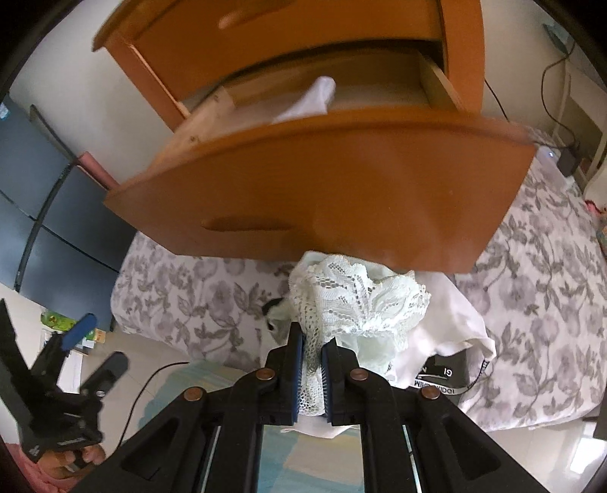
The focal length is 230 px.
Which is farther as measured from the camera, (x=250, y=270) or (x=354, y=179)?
(x=250, y=270)

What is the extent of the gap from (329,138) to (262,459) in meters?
0.233

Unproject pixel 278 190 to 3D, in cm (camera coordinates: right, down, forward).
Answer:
(-1.8, -4.7, 13.8)

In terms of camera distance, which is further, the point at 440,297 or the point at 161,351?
the point at 161,351

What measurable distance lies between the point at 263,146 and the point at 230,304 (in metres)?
0.334

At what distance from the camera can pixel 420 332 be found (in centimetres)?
20.0

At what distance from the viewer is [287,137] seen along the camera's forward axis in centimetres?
9.8

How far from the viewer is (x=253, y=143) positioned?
10.5cm

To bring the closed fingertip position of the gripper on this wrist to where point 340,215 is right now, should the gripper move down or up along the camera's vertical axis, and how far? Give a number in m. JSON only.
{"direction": "up", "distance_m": 0.070}

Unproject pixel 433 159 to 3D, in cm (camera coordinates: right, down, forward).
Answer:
(5.8, -4.9, 8.7)

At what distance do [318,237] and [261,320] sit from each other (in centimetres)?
22.5

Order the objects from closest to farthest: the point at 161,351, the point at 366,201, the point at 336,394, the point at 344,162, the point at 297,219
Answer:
the point at 336,394
the point at 344,162
the point at 366,201
the point at 297,219
the point at 161,351

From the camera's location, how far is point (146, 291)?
492 millimetres

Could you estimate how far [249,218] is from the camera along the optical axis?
0.582 feet

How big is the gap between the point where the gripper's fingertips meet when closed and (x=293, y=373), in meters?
0.050

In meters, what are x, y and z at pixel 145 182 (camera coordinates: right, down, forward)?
(-0.134, -0.070, 0.149)

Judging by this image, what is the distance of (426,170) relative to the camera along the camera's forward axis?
94 mm

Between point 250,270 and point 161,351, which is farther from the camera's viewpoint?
point 161,351

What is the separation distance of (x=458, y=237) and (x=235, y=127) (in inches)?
14.30

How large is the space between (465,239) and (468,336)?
113 mm

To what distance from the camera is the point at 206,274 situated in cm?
44.0

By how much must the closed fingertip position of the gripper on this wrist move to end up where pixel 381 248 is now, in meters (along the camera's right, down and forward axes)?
(0.056, -0.051, 0.044)

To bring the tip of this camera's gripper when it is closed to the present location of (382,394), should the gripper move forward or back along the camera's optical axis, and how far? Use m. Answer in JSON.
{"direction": "back", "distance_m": 0.064}

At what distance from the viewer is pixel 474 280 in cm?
27.6

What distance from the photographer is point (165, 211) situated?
190 mm

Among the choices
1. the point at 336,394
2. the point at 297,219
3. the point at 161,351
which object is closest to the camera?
the point at 336,394

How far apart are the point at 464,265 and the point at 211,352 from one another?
390 millimetres
